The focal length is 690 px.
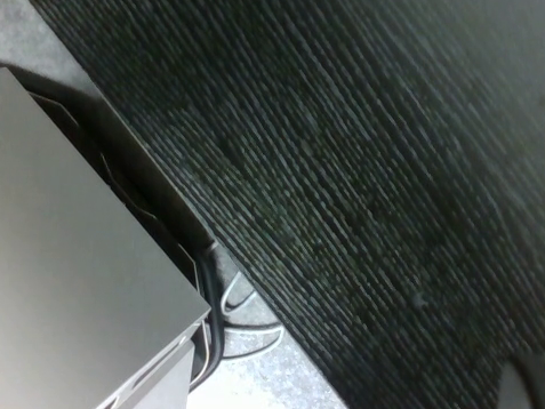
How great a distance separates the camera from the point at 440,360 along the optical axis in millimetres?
379

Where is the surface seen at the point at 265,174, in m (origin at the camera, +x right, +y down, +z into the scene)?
(-0.004, -0.016, 0.370)

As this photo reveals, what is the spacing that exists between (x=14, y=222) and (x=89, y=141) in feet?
1.096

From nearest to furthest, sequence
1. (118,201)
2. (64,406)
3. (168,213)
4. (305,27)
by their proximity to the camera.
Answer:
(305,27) → (64,406) → (118,201) → (168,213)

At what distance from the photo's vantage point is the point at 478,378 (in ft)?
1.248

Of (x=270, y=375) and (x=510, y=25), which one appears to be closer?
(x=510, y=25)

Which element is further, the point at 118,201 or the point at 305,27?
the point at 118,201

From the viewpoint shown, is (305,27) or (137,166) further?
(137,166)

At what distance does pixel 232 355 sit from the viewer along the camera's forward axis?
1.187 m

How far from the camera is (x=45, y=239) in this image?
2.684 feet

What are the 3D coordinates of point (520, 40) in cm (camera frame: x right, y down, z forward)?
(13.1, -8.7, 37.0)

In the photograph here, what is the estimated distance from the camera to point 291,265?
374mm

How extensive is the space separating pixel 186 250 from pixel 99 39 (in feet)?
2.667

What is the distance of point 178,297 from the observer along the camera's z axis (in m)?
0.970

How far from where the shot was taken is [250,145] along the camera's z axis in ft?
1.211

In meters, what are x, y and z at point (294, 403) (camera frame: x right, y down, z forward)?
(0.038, 0.346, 1.194)

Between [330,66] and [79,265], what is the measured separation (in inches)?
21.89

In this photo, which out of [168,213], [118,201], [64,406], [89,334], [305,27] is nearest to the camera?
[305,27]

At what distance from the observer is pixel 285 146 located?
37.0 centimetres

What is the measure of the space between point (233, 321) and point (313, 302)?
82.3cm

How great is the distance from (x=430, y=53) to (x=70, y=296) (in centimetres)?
55.2

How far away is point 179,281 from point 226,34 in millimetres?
676

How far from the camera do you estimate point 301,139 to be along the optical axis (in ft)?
1.213
